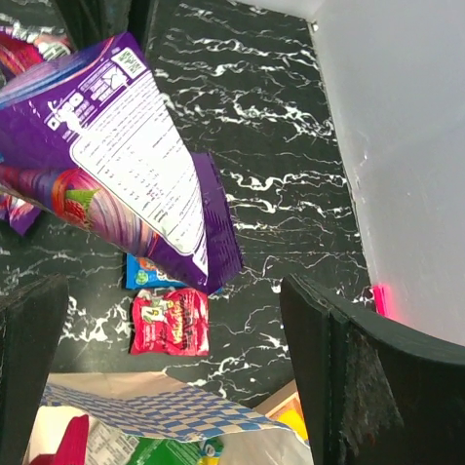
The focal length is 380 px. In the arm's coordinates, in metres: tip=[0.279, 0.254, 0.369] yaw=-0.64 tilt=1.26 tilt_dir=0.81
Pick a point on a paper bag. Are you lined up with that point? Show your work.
Paper bag: pixel (150, 405)
Going straight down, the gripper lands at: (74, 349)
Error right in the image ~ 0.048 m
Error up in the image ~ -0.055 m
Image right, in the arm's axes = (cos(yaw), sin(yaw)) = (cos(-0.64), sin(-0.64)) = (0.802, -0.597)
Image up, in the arm's axes = (-sin(yaw), cos(yaw)) = (0.597, 0.802)
Move = error right * image right + error up * image up = 0.048 * (0.802, -0.597) + (-0.055) * (0.597, 0.802) = (0.006, -0.073) m
New position = tip + move = (0.279, 0.254) + (0.006, -0.073) = (0.285, 0.181) m
Length of the move = sqrt(0.006**2 + (-0.073)**2) = 0.073 m
Lined up (within 0.02 m)? 0.073 >= 0.02, so no
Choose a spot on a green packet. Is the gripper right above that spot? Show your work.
Green packet: pixel (154, 452)
Going straight down, the gripper lands at: (74, 349)
Error right in the image ~ 0.083 m
Error up in the image ~ -0.106 m
Image right, in the arm's axes = (cos(yaw), sin(yaw)) = (cos(-0.64), sin(-0.64)) = (0.802, -0.597)
Image up, in the arm's axes = (-sin(yaw), cos(yaw)) = (0.597, 0.802)
Move = error right * image right + error up * image up = 0.083 * (0.802, -0.597) + (-0.106) * (0.597, 0.802) = (0.003, -0.135) m
New position = tip + move = (0.279, 0.254) + (0.003, -0.135) = (0.282, 0.119) m
Length of the move = sqrt(0.003**2 + (-0.135)**2) = 0.135 m
Lined up (within 0.02 m)? 0.135 >= 0.02, so no
